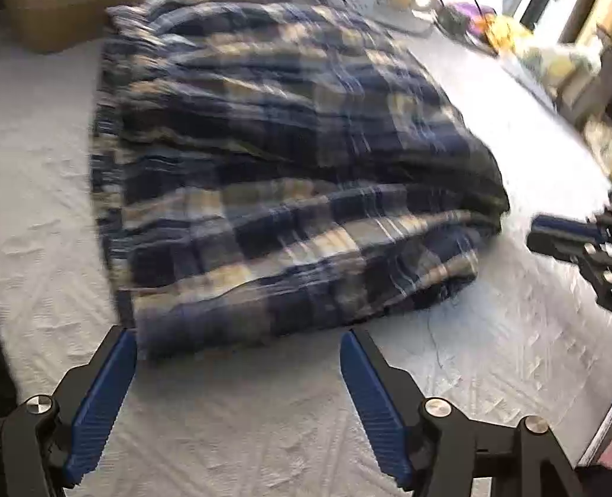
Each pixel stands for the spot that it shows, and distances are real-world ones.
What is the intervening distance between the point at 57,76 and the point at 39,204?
122 mm

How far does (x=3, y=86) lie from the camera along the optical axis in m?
0.170

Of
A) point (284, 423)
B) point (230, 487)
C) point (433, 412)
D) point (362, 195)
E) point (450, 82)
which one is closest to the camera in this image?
point (433, 412)

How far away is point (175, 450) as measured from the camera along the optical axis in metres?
0.112

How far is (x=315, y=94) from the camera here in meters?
0.181

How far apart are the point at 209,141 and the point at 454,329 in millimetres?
163

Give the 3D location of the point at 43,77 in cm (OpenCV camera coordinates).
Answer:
(-18.0, -12.4, 18.4)

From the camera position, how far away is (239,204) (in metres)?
0.161

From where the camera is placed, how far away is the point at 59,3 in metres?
0.169

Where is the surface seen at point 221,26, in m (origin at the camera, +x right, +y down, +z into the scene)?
(-0.047, -0.138, 0.190)

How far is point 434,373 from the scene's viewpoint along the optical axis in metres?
0.168

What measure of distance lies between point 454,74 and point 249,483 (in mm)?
440

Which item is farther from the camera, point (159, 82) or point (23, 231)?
point (159, 82)

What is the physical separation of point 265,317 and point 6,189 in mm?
146

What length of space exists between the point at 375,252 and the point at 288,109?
0.083 m

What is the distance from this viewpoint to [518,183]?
0.953 feet

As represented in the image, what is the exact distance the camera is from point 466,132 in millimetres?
206

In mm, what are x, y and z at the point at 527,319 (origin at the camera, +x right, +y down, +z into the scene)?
(155, 48, 212)

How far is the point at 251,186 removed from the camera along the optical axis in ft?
0.553

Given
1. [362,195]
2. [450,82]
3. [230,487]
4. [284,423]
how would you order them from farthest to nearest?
[450,82], [362,195], [284,423], [230,487]

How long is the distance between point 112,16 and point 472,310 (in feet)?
0.943

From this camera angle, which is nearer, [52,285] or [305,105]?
[52,285]

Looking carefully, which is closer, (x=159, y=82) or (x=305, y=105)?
(x=159, y=82)
